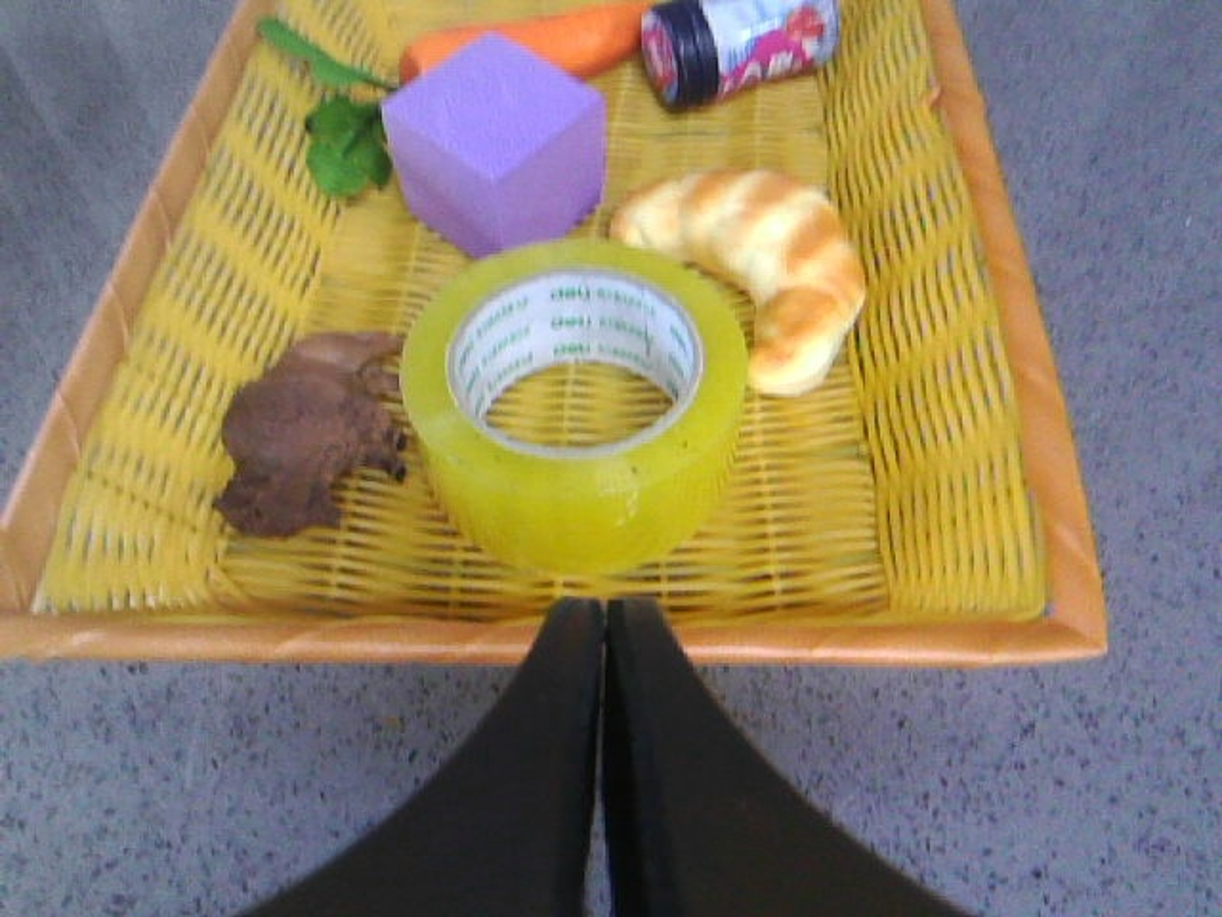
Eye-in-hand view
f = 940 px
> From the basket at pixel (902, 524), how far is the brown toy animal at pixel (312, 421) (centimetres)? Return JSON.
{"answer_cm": 19.0}
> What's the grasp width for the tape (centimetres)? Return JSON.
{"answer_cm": 10.1}
